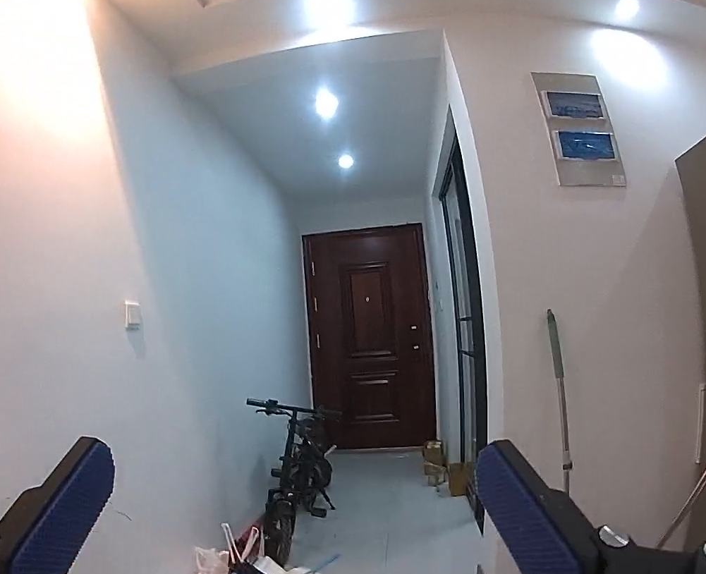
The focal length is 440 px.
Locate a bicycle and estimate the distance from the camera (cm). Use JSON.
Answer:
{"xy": [300, 480], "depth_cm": 223.4}

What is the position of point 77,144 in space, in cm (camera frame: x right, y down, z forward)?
(-83.4, -46.3, 110.2)

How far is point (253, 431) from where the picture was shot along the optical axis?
8.086ft

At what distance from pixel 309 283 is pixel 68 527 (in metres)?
4.251

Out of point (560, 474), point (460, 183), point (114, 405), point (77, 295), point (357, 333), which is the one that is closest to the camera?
point (77, 295)

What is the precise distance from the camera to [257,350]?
2.684 meters

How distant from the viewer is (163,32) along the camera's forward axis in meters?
1.501

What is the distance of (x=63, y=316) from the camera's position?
1010mm

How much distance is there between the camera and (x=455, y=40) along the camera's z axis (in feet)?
5.271

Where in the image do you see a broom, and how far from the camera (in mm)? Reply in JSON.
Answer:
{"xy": [563, 408], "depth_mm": 1367}

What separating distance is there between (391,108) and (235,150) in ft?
3.311

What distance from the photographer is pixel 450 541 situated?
2046mm

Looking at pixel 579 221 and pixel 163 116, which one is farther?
pixel 163 116

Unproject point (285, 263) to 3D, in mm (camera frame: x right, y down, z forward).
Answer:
(-563, -199, 3603)

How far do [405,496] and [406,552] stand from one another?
2.716 feet

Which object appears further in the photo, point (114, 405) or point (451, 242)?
point (451, 242)

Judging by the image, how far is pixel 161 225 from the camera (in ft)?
5.338

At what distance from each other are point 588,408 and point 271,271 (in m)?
2.404

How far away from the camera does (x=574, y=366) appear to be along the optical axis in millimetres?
1407
